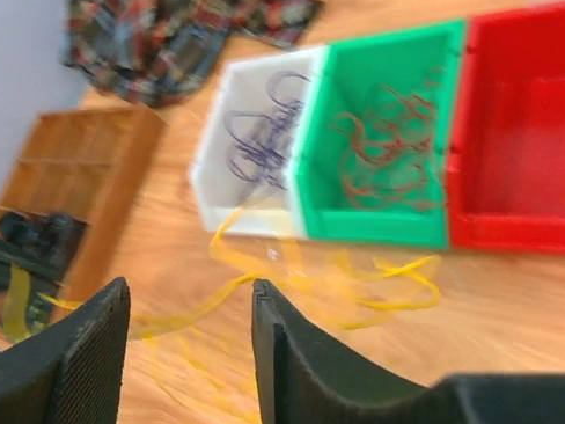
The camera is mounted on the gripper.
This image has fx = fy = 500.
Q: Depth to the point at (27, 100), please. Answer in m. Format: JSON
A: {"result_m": 0.79}
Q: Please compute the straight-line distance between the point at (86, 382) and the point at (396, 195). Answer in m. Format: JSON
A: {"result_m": 0.41}
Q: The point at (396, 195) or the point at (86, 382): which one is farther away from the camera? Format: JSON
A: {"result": "point at (396, 195)"}
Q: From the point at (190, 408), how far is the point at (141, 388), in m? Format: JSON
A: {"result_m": 0.07}
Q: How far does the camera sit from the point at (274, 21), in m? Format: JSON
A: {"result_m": 0.64}
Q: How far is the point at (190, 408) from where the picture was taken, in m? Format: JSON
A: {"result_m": 0.47}
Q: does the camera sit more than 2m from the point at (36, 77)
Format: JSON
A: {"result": false}
